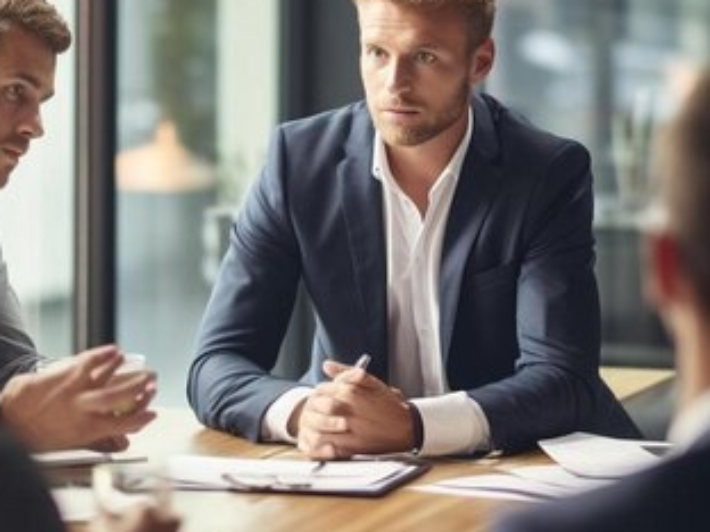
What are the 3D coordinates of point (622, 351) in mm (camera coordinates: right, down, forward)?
(994, 317, 7398)

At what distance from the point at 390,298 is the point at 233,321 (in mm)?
288

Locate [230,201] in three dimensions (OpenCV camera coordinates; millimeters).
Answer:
(-383, -200, 6133)

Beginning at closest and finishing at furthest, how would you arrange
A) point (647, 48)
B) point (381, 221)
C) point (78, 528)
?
point (78, 528) → point (381, 221) → point (647, 48)

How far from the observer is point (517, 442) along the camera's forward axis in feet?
10.4

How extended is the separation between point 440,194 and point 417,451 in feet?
2.16

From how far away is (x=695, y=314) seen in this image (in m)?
1.57

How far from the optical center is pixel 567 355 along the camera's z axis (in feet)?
11.1

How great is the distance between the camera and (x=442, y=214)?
359 cm

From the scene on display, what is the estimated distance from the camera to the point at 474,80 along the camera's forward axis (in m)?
3.73

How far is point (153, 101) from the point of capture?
5.60m

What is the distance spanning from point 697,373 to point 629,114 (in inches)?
251

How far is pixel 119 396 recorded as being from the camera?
2901mm

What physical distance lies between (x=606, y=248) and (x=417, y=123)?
4112 millimetres

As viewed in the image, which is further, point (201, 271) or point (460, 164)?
point (201, 271)

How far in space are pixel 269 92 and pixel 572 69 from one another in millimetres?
1997

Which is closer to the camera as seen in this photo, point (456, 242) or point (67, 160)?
point (456, 242)

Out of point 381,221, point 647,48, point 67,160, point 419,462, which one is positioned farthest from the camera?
point 647,48

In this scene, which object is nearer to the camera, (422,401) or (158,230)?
(422,401)

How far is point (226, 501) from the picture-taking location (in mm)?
2744

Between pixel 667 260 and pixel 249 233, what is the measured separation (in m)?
2.13

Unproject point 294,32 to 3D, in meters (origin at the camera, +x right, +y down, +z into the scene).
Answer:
(-0.19, -0.75, 6.34)

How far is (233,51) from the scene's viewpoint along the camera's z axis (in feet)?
19.9
